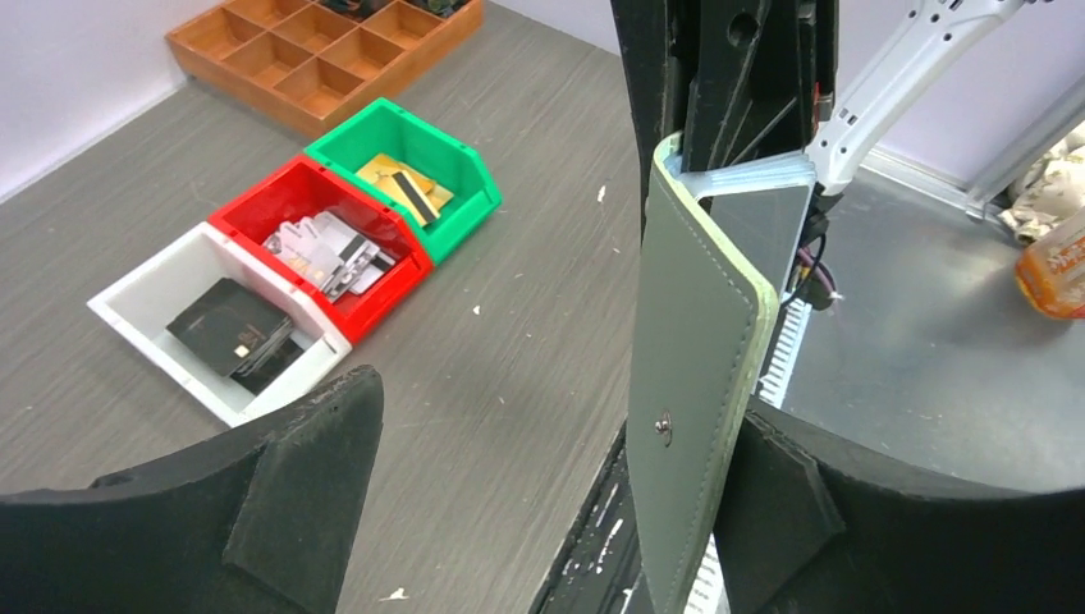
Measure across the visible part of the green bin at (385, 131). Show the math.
Physical span ≈ 18.7 cm
Edges: (351, 118), (477, 227)
Span in pixels = √((477 - 351)² + (227 - 118)²) = 167 px
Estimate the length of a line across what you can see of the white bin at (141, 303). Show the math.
Physical span ≈ 12.0 cm
Edges: (175, 379), (268, 269)
Span in pixels = √((268 - 175)² + (379 - 269)²) = 144 px
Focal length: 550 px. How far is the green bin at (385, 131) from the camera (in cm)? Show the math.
Depth = focal length · physical span / span in pixels = 550 · 18.7 / 167 = 61.6 cm
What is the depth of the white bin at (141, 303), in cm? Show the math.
Depth = focal length · physical span / span in pixels = 550 · 12.0 / 144 = 45.8 cm
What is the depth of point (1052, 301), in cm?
66.3
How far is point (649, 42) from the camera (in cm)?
17.4
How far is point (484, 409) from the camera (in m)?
0.539
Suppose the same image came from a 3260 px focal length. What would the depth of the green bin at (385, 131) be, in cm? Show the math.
Depth = focal length · physical span / span in pixels = 3260 · 18.7 / 167 = 365.0 cm
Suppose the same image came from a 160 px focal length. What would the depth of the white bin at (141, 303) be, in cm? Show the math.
Depth = focal length · physical span / span in pixels = 160 · 12.0 / 144 = 13.3 cm
